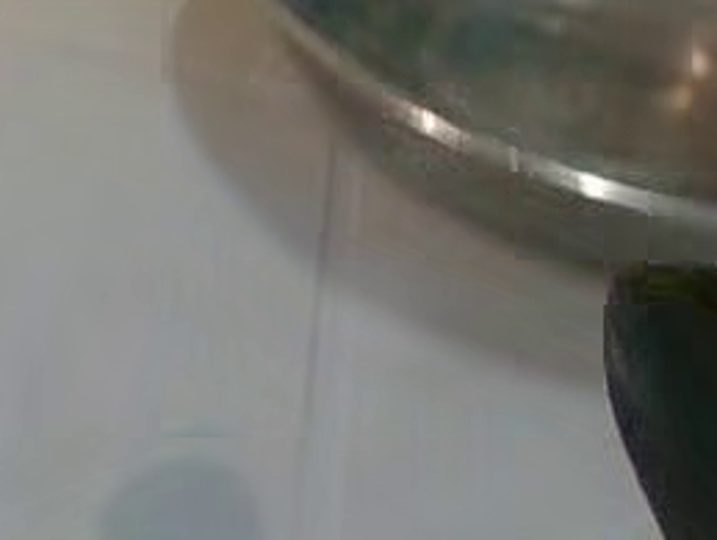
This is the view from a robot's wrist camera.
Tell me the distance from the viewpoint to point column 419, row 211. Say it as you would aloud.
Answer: twenty centimetres
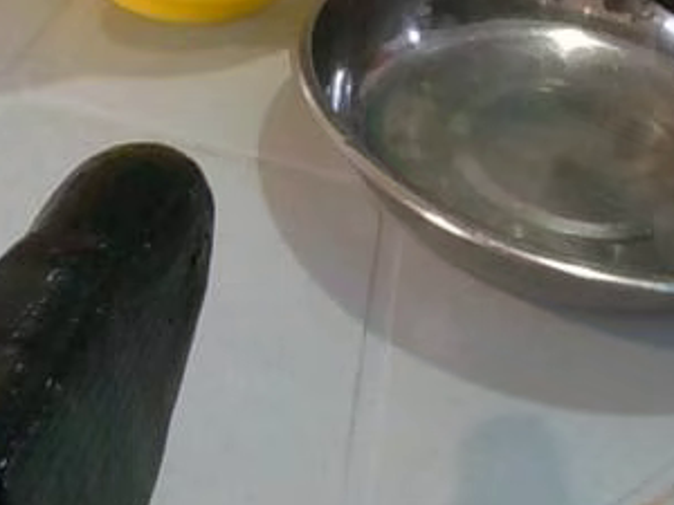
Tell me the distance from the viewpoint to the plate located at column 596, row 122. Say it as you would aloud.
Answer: twenty-six centimetres
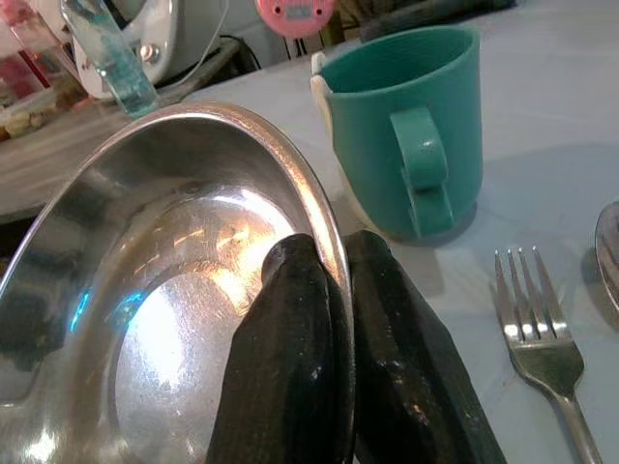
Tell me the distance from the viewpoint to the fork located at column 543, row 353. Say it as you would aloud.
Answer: fourteen centimetres
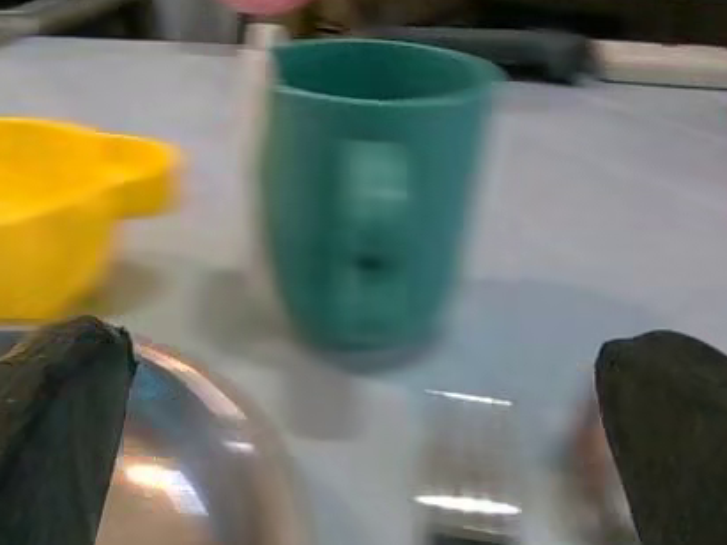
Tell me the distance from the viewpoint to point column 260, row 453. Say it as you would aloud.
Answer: seventeen centimetres
